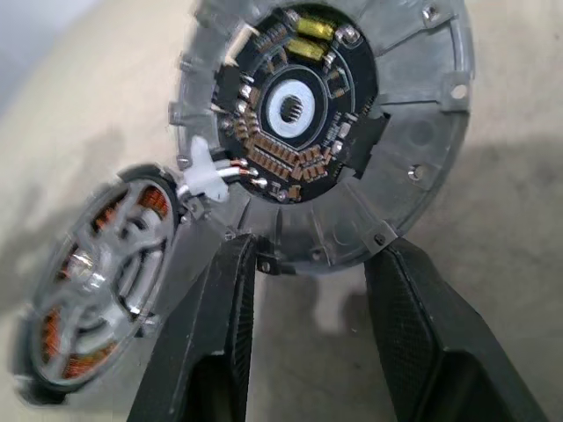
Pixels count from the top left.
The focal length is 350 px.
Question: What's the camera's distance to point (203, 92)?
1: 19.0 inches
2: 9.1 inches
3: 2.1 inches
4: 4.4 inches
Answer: 4

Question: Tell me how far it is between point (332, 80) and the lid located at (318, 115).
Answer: 0.4 inches

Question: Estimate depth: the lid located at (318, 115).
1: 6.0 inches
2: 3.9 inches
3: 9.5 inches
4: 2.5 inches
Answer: 2

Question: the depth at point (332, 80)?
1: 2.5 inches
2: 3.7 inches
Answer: 2

